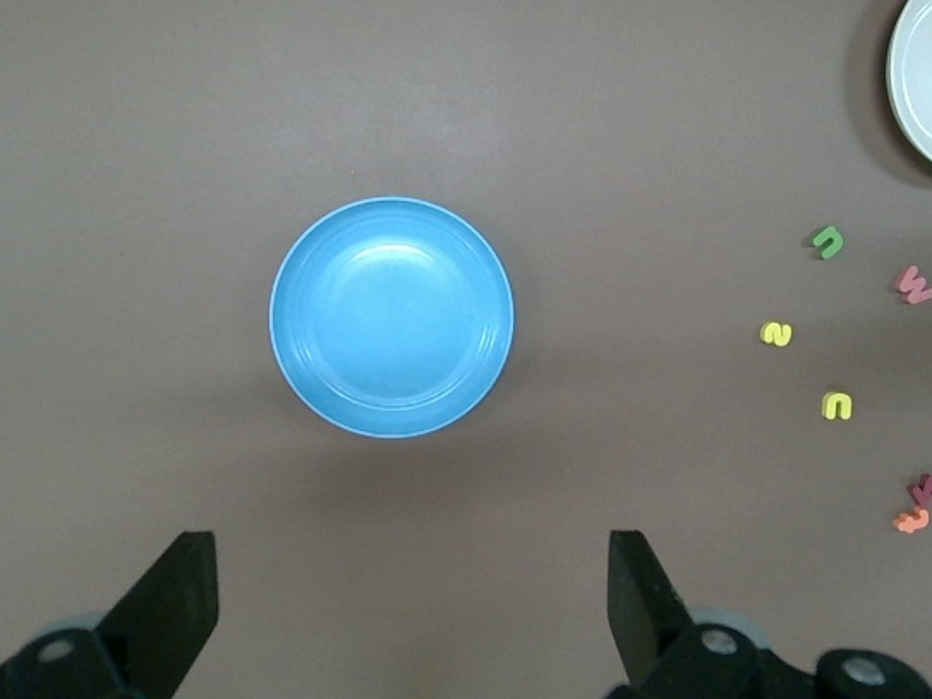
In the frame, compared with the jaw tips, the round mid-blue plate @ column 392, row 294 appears higher.
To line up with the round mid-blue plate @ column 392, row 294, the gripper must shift left.
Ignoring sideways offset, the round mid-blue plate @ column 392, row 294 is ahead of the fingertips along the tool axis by 39.6 cm.
